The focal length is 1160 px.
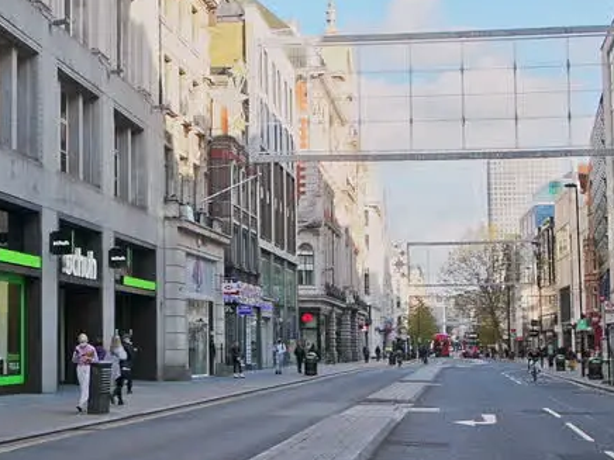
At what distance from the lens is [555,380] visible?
57.2 meters

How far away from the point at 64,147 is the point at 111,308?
600 cm

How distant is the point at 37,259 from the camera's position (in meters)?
32.7

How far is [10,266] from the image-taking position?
3086cm

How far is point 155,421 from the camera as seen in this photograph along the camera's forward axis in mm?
24079

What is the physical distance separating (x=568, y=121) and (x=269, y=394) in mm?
15610

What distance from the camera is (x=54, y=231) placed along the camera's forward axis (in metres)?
34.0

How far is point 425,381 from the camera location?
162 feet

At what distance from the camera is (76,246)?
37211 mm

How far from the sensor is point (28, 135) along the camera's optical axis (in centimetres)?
3355

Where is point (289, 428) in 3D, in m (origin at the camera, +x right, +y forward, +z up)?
(-0.35, 21.55, -3.67)

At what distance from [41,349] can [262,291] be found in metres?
35.4

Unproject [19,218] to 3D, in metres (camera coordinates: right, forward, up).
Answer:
(-8.36, 32.91, 0.34)

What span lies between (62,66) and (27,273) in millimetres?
7354

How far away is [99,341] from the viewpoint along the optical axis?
39117mm

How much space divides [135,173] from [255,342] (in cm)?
2451

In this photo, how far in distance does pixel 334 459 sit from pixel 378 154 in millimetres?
30666

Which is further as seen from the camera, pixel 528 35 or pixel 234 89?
pixel 234 89

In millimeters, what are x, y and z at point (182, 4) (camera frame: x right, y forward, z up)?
(-5811, 53609, 10439)
